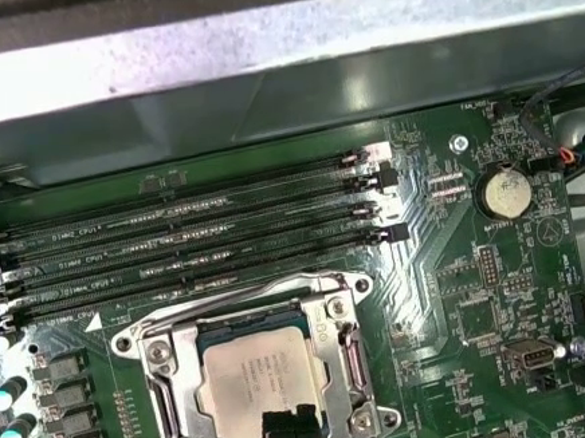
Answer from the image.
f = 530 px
Question: Which is at a greater distance from the camera, the cpu cover located at (345, 359) or the point at (578, 169)?
Answer: the point at (578, 169)

Question: Could you estimate how far the point at (562, 156) is from the camera?
Answer: 21 centimetres

Question: What's the distance between the cpu cover located at (345, 359) and the point at (522, 362)?
Answer: 7 centimetres

Question: Compute the depth of the point at (214, 237) in camera coordinates.
Answer: 20 centimetres

Question: How far from the camera would you say the point at (247, 181) is?
Answer: 20 centimetres

Question: The point at (413, 402) — depth?
Answer: 22 centimetres

Question: How far away does the point at (130, 146) sit from the point where this was shot?
Answer: 16 centimetres

